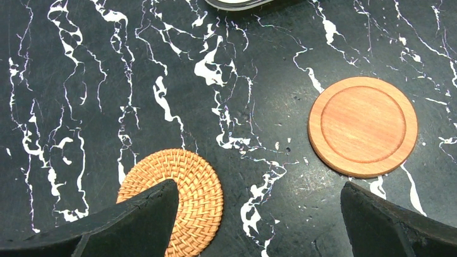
need width of the ringed coaster seen at 363,127
Answer: 8.8 cm
Along the viewing direction, how far away is the wicker coaster seen at 176,164?
Answer: 24.2 cm
How far is it from the ringed coaster seen at 363,127 over to the wicker coaster seen at 176,164?
Answer: 16.5 cm
